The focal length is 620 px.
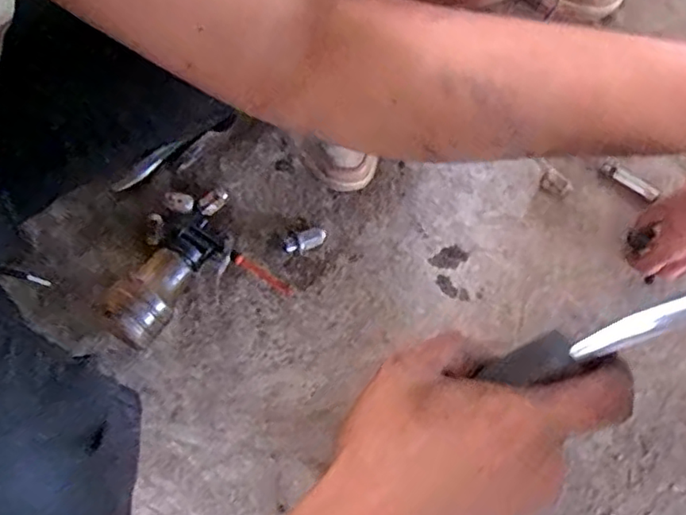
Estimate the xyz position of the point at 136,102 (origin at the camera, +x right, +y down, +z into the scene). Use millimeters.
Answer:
(-137, -103, 411)

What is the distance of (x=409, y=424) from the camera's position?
0.772 ft

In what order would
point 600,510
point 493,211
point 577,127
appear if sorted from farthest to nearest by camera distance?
1. point 493,211
2. point 600,510
3. point 577,127

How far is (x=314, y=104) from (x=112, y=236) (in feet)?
1.50

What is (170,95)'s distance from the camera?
0.41 meters

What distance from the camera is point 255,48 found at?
0.32 metres

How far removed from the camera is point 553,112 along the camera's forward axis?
30.0 centimetres

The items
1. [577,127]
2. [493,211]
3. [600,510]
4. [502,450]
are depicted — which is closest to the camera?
[502,450]

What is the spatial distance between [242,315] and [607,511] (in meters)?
0.43

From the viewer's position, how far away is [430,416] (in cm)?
23.3

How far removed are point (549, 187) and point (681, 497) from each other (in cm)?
35.5

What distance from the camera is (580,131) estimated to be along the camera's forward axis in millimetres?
300

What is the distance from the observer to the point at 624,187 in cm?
71.1

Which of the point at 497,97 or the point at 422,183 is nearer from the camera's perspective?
the point at 497,97

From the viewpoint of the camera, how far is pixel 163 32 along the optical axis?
12.31 inches

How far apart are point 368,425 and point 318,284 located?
455mm

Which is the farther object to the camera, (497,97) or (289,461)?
(289,461)

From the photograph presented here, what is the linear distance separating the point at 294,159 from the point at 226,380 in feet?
0.88

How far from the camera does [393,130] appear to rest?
33.3 cm

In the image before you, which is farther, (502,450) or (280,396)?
(280,396)

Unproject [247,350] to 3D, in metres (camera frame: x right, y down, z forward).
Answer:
(-0.105, 0.101, 0.678)

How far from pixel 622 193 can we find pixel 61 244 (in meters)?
0.65

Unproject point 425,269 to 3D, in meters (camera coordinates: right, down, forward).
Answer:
(0.093, 0.014, 0.697)
